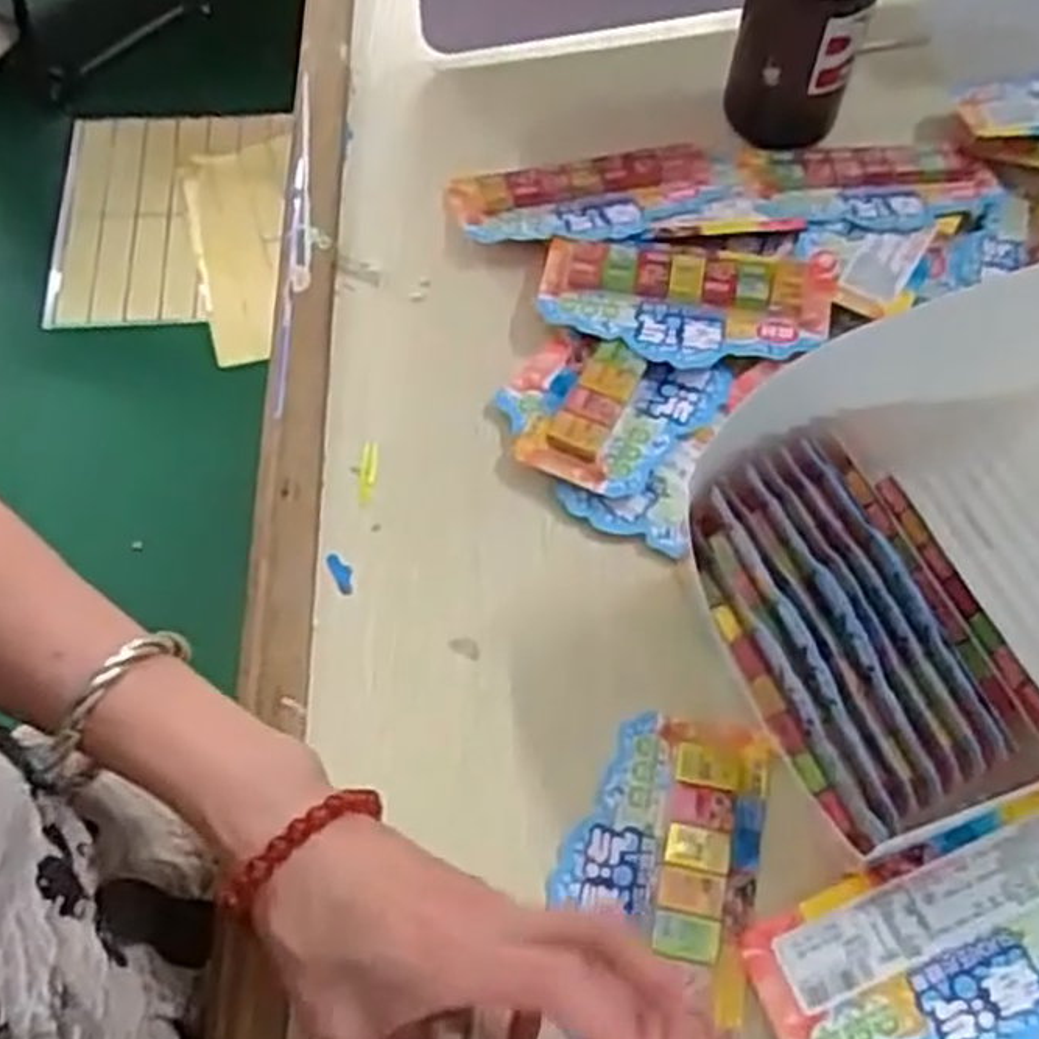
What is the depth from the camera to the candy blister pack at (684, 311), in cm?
55.4
